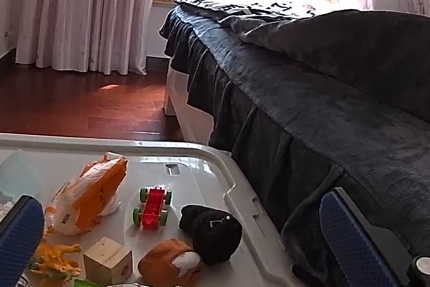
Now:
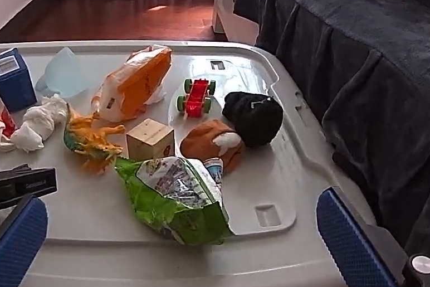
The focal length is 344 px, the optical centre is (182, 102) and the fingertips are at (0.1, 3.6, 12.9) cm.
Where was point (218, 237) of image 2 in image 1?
out of view
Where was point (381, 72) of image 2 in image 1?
[343, 187]
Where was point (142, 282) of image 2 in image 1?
out of view
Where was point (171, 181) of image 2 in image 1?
out of view
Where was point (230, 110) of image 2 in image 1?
[188, 225]
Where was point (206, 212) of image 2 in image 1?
out of view
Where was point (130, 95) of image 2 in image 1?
[85, 210]
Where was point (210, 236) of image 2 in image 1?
out of view
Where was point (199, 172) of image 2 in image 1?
out of view
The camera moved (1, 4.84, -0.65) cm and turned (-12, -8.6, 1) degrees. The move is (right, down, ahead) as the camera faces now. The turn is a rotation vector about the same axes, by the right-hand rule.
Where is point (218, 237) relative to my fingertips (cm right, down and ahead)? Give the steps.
Match in image 1: out of view, so can't triangulate
Depth ≈ 22.7 cm
Right of the camera ≈ 2.5 cm
Down from the camera ≈ 9.4 cm
From the fingertips = (right, down, depth) − fingertips = (2.5, 9.4, 22.7) − (0.1, 3.6, 12.9) = (2.4, 5.8, 9.8) cm
Between the fingers? no
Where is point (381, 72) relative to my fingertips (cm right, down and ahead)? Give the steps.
Match in image 1: (343, 187)
Lens distortion: too large to triangulate
Depth ≈ 29.6 cm
Right of the camera ≈ 19.6 cm
Down from the camera ≈ -3.0 cm
From the fingertips = (right, down, depth) − fingertips = (19.6, -3.0, 29.6) − (0.1, 3.6, 12.9) = (19.5, -6.6, 16.7) cm
Between the fingers? no
